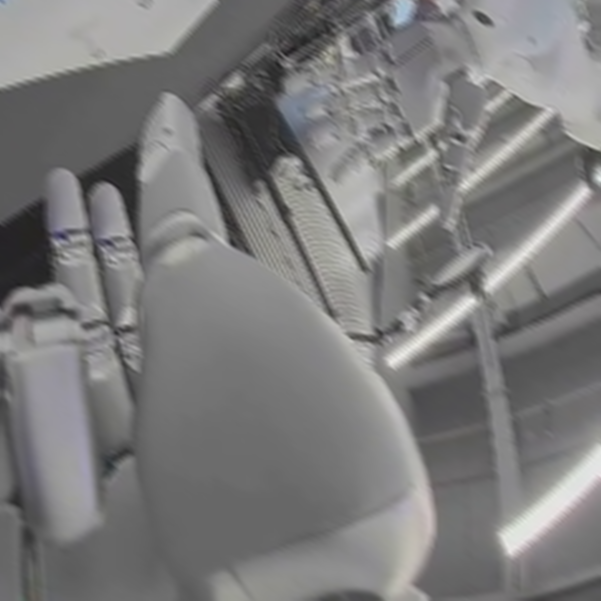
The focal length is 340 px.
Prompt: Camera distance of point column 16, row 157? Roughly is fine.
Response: approximately 22 centimeters

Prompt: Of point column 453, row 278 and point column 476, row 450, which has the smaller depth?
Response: point column 453, row 278

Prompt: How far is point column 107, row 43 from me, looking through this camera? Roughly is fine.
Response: approximately 18 centimeters

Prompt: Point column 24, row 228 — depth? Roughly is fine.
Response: approximately 57 centimeters

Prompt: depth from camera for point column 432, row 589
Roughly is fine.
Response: approximately 228 centimeters

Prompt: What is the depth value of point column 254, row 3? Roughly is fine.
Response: approximately 36 centimeters

